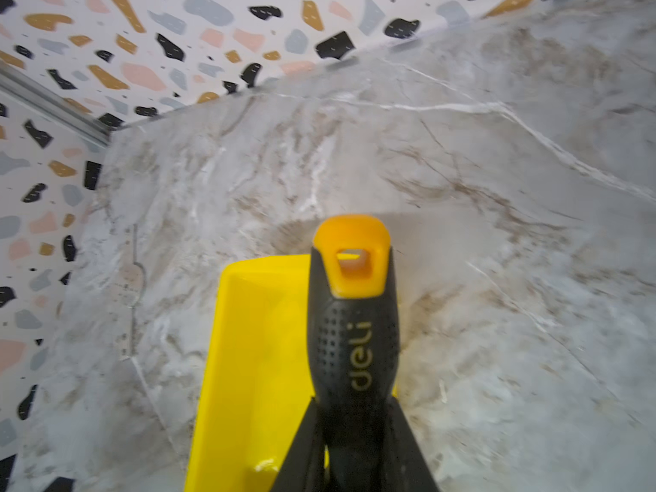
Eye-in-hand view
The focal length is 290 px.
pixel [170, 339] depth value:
41.3 cm
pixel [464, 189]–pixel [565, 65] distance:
16.7 cm
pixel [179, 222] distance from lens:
47.0 cm
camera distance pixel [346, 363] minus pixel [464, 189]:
-23.8 cm
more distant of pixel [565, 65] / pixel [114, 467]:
pixel [114, 467]
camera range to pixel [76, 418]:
44.5 cm
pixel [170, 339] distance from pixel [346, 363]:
42.2 cm
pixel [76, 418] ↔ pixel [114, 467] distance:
10.6 cm
